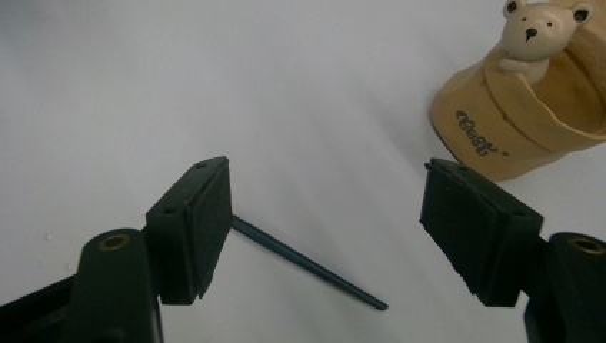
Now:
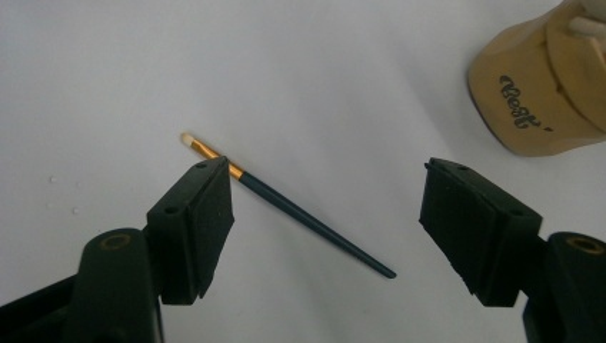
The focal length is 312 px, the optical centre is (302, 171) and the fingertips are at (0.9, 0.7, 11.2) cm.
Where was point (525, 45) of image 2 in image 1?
[470, 84]
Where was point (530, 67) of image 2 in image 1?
[478, 102]
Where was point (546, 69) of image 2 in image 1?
[491, 102]
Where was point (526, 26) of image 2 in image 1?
[470, 69]
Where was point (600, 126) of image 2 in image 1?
[547, 146]
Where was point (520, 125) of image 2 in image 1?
[481, 152]
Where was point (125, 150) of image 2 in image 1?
[119, 204]
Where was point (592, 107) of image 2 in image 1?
[535, 131]
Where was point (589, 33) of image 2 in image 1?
[515, 70]
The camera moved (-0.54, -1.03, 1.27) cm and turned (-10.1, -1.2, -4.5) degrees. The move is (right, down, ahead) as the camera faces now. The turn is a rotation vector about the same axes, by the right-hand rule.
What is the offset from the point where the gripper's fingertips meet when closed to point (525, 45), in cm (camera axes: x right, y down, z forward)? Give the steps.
Match in image 1: (470, 84)
Lens distortion: small
Without the rotation = (470, 84) rotated by (10.1, 1.2, 4.5) degrees = (499, 35)
Disparity in x = 499 − 525 = -26 px
Pixels from centre = 499 − 302 = 197 px
Depth = (focal length × move right − pixels from centre × move ahead) ÷ disparity = (312 × (-0.54) − 197 × 1.27) ÷ (-26) = (-168.48 − 250.19) ÷ (-26) = -418.67 ÷ (-26) = 16.1 cm
Right of the camera = (x − centre x) × depth ÷ focal length = (525 − 302) × 16.1 ÷ 312 = 11.5 cm
Down from the camera = (y − centre y) × depth ÷ focal length = (45 − 171) × 16.1 ÷ 312 = -6.5 cm
Offset = (right, down, depth) − fingertips = (11.5, -6.5, 16.1) − (0.9, 0.7, 11.2) = (10.6, -7.2, 4.9) cm
Between the fingers? no
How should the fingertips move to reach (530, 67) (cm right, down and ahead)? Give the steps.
Match in image 1: (478, 102)
Lens distortion: small
Without the rotation = (478, 102) rotated by (10.1, 1.2, 4.5) degrees = (504, 56)
Disparity in x = 504 − 530 = -26 px
Pixels from centre = 504 − 302 = 202 px
Depth = (focal length × move right − pixels from centre × move ahead) ÷ disparity = (312 × (-0.54) − 202 × 1.27) ÷ (-26) = (-168.48 − 256.54) ÷ (-26) = -425.02 ÷ (-26) = 16.3 cm
Right of the camera ≈ 12.1 cm
Down from the camera ≈ -5.5 cm
Offset = (right, down, depth) − fingertips = (12.1, -5.5, 16.3) − (0.9, 0.7, 11.2) = (11.2, -6.2, 5.1) cm
Between the fingers? no
